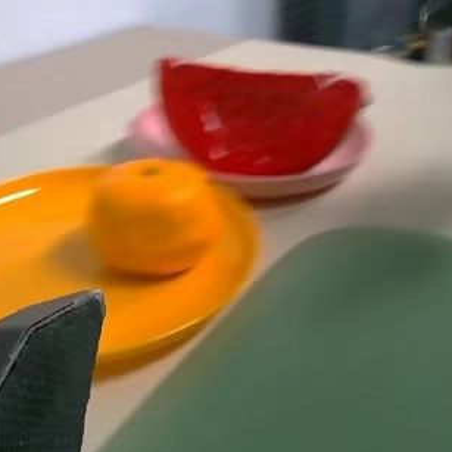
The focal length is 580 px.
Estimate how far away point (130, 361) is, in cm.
26.7
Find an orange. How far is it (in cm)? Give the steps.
Position in the image: (156, 214)
Opposite edges: (90, 217), (218, 217)
Apparent size = 218 − 90 = 128 px
Physical size ≈ 6.9 cm
Distance from the camera = focal length × physical size / apparent size = 580 × 6.9 / 128 = 31.3 cm
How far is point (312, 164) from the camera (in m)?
0.415
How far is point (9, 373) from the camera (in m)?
0.068
